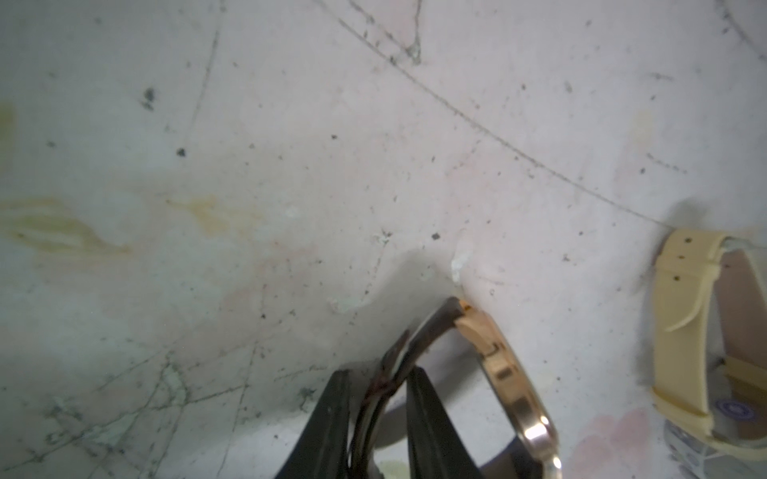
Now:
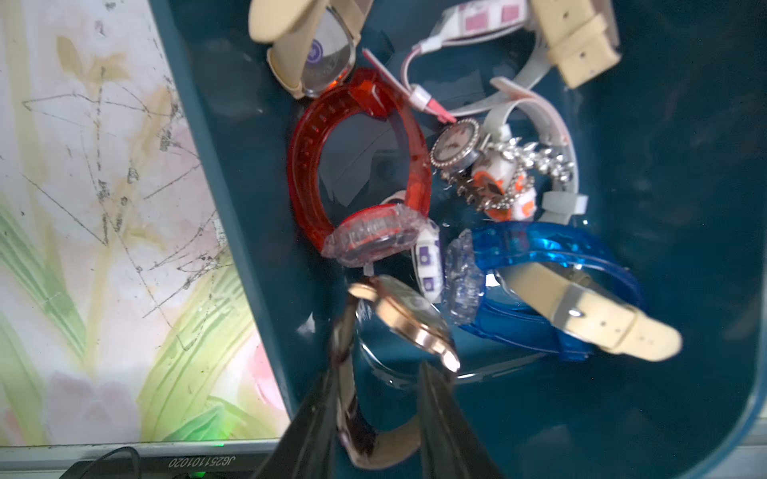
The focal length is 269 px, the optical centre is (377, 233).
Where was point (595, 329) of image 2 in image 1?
out of view
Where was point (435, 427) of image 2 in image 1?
on the gripper
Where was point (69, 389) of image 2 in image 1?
out of view
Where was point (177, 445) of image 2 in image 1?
out of view
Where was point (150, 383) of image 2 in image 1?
out of view
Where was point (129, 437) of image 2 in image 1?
out of view
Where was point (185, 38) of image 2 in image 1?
moved
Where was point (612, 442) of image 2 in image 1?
out of view
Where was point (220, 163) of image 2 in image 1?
moved
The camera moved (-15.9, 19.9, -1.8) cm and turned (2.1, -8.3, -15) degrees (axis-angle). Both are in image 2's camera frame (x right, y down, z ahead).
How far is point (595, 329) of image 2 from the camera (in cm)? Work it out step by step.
In image 1: out of view, so can't triangulate
Depth ≈ 9.0 cm
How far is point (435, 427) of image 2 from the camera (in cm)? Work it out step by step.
In image 1: it moves with the camera, so can't triangulate
Depth ≈ 7.3 cm
